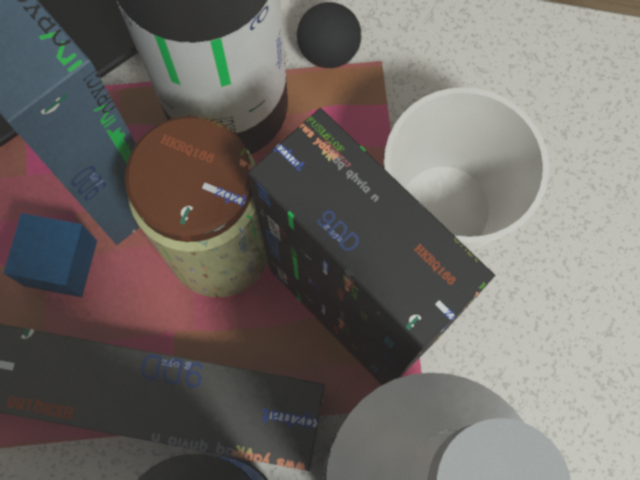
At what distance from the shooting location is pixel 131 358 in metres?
0.463

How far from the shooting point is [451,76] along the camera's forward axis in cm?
55.0

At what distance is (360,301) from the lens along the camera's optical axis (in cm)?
35.8

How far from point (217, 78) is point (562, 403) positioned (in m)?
0.264

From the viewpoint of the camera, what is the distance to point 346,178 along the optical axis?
34.4cm

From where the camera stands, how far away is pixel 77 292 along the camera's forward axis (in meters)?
0.500

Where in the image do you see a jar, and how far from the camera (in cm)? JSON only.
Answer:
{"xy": [198, 204], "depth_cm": 38.5}

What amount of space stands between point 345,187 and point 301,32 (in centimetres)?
20.7

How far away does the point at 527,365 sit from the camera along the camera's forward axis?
0.504 m

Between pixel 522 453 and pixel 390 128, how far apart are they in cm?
36.2

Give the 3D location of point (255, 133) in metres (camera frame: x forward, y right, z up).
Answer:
(0.507, -0.037, 0.062)

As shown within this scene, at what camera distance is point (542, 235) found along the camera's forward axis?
0.524 meters

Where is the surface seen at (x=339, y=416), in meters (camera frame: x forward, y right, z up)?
(0.496, 0.011, -0.100)

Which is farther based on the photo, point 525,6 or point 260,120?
point 525,6

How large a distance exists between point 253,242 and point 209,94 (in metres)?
0.078

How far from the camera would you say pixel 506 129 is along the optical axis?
46.9cm

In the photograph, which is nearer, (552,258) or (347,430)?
(347,430)

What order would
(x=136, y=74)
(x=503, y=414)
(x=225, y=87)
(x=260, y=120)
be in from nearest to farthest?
(x=503, y=414) → (x=225, y=87) → (x=260, y=120) → (x=136, y=74)
